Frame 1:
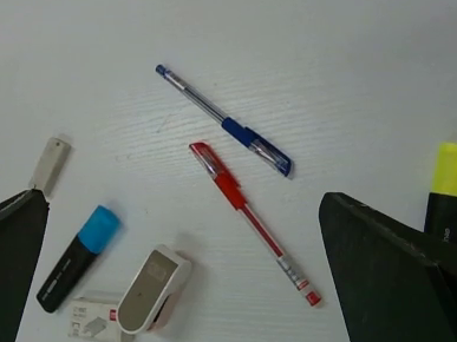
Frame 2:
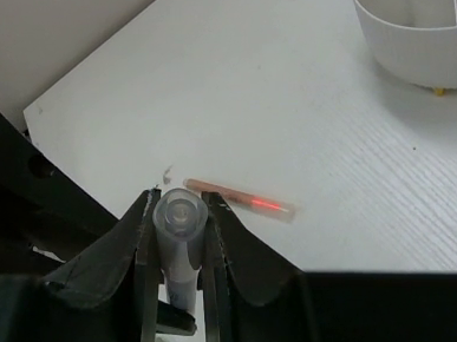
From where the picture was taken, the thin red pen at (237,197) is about 44.4 centimeters away.
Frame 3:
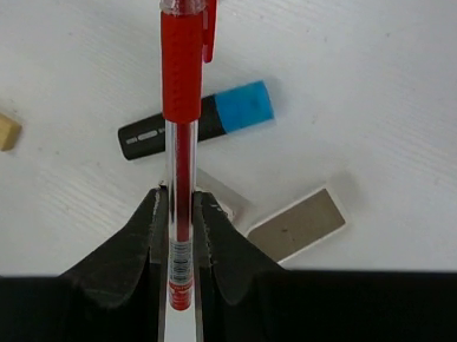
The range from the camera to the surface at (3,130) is 32.6 centimeters.
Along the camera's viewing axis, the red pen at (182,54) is 11.2 centimeters out.
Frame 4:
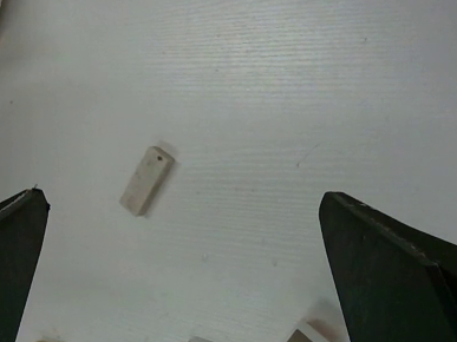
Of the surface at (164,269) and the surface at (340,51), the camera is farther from the surface at (164,269).
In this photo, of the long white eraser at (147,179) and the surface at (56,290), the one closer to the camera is the long white eraser at (147,179).
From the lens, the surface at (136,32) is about 36.4 centimeters away.
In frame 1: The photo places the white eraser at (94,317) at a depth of 37.3 centimeters.
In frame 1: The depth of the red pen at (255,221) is 34.5 centimeters.
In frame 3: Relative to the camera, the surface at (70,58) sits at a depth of 32.2 centimeters.
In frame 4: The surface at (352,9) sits 29.7 centimeters from the camera.
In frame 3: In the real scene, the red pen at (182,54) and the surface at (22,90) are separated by 26.5 centimeters, point to point.
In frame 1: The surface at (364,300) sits 11.9 centimeters from the camera.
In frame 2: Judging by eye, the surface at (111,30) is 67.0 centimeters from the camera.
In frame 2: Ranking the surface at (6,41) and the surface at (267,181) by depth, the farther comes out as the surface at (6,41).
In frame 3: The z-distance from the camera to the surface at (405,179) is 29.5 centimeters.
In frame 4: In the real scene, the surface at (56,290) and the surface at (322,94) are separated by 28.4 centimeters, point to point.
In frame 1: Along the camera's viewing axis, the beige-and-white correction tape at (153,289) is 33.6 centimeters out.
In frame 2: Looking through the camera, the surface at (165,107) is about 54.5 centimeters away.
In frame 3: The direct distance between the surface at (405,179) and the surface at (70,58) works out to 23.9 centimeters.
